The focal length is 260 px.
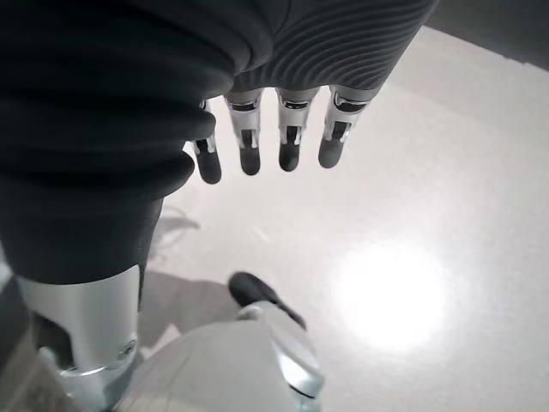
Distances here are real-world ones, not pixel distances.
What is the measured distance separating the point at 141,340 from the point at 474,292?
2.402ft

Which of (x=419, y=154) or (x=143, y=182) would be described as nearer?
(x=143, y=182)

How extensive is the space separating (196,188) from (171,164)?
592mm

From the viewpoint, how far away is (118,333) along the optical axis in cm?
8.4

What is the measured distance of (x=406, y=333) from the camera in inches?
21.65

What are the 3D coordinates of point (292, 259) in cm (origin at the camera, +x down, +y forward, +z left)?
(11.8, 59.0, -4.7)

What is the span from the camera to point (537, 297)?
1.794ft

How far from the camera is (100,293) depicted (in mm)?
72

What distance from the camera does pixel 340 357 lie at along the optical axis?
0.553 m

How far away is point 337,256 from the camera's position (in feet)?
1.908

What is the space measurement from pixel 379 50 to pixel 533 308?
28.95 inches

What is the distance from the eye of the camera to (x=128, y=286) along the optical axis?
0.078 m

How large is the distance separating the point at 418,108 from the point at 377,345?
1.742ft

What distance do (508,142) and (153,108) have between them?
0.780 meters

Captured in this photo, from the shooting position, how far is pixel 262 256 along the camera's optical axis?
598mm

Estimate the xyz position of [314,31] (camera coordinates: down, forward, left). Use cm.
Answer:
(-5.1, 7.6, -1.2)

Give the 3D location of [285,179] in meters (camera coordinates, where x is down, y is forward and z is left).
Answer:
(-0.064, 0.618, -0.033)

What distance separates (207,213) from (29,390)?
0.568 metres

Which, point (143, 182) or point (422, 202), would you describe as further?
point (422, 202)

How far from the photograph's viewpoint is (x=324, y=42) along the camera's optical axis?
3.17 inches
